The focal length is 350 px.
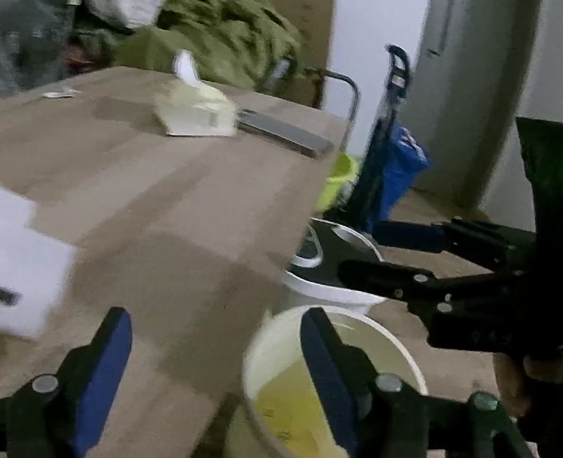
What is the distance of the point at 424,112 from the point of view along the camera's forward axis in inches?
91.54

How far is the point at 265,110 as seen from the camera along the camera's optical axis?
62.0 cm

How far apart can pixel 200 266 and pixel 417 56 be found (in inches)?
87.86

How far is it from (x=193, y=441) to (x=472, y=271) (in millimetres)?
2046

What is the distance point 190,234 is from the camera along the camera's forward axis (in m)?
0.281

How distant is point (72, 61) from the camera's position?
80.1 centimetres

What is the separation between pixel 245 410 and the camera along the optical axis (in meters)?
0.301

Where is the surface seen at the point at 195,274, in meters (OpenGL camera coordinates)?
(-0.061, -0.033, -0.244)

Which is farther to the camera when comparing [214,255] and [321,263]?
[321,263]

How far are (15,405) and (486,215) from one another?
9.736 ft

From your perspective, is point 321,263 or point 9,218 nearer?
point 9,218

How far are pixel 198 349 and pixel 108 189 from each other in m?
0.196

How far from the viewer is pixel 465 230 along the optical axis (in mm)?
223

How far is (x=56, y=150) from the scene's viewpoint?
0.344m

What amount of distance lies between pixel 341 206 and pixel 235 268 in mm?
1388

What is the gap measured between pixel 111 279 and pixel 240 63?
0.750 metres

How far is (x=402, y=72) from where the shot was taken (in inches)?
47.28

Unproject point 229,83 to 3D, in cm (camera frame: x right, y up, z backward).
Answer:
(-11.5, 35.2, -79.1)

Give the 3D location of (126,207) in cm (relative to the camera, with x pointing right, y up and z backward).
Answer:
(-13.7, 1.9, -28.8)

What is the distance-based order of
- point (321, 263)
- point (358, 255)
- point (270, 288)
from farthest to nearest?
point (358, 255) > point (321, 263) > point (270, 288)

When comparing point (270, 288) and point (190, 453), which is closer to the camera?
point (190, 453)

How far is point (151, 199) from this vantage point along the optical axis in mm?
309

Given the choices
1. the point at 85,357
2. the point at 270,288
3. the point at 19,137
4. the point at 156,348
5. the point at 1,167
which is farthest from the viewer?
the point at 19,137
